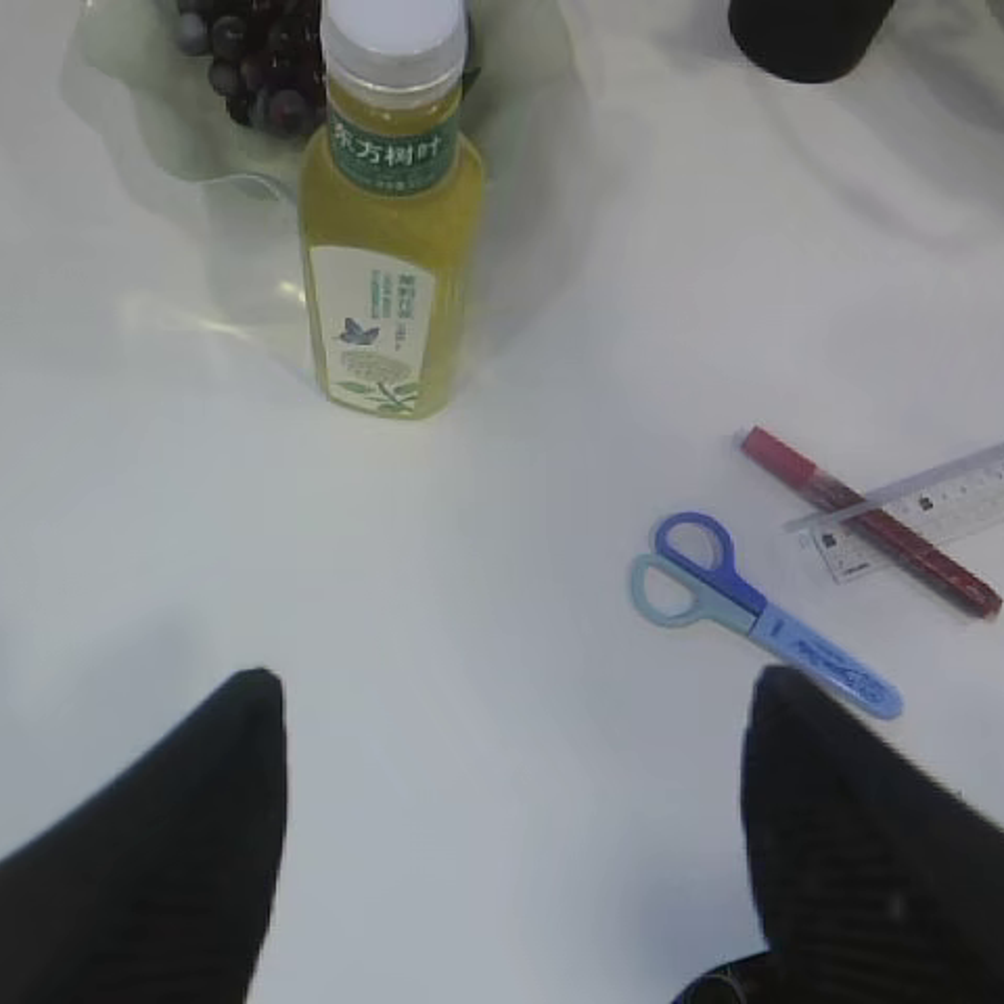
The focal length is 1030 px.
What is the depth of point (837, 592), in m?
0.450
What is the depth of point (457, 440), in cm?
45.8
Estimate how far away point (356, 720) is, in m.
0.407
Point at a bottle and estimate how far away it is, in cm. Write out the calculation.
Pixel: (394, 176)
Endpoints: (300, 209), (480, 209)
Size in the image = 480 - 300 = 180 px
True size ≈ 6.0 cm
Depth = focal length · true size / size in the image = 1030 · 6.0 / 180 = 34.3 cm
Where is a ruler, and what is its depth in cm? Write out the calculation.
Pixel: (984, 490)
Endpoints: (946, 465), (972, 532)
Size in the image = √((972 - 946)² + (532 - 465)²) = 72 px
True size ≈ 3.2 cm
Depth = focal length · true size / size in the image = 1030 · 3.2 / 72 = 45.8 cm
